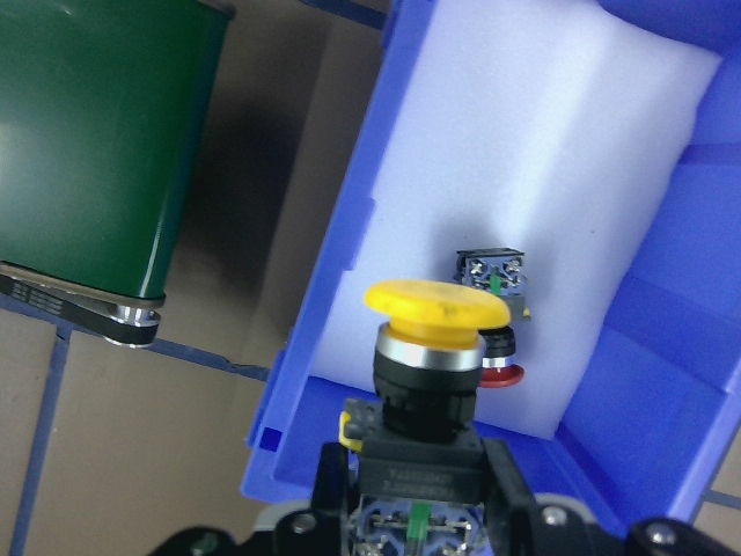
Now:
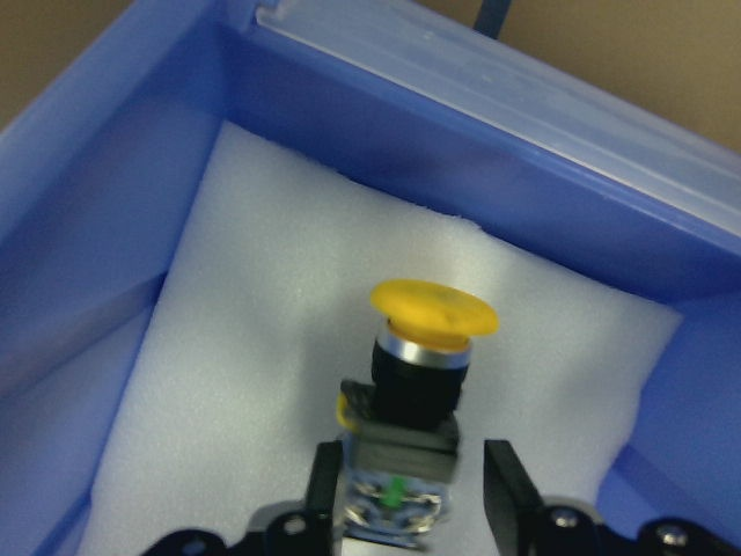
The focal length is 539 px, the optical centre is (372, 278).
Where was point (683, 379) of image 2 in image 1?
[721, 91]
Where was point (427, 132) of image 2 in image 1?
out of view
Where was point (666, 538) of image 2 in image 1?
on the gripper
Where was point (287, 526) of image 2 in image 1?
on the gripper
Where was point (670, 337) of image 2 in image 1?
[713, 73]
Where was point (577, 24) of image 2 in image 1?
out of view
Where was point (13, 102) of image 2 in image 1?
out of view
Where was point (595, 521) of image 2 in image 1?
on the gripper
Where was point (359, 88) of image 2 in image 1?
out of view
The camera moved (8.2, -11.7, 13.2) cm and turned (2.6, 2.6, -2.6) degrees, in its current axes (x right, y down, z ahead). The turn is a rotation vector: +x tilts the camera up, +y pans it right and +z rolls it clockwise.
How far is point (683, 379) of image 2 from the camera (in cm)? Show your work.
Same point in image 1: (721, 91)
Lens distortion: small
Corrected for the turn = (721, 91) rotated by (-2.6, -2.6, 2.6) degrees = (690, 137)
Parallax in y = 137 − 379 = -242 px
Pixels from centre = 137 − 278 = -141 px
Depth = (focal length × move down − pixels from centre × move ahead) / parallax = (539 × (-11.7) − (-141) × 13.2) / (-242) = (-6306.3 − (-1861.2)) / (-242) = -4445.1 / (-242) = 18.4 cm
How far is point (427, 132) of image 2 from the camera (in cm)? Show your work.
Same point in image 1: out of view, so can't triangulate
Estimated depth ≈ 14.4 cm
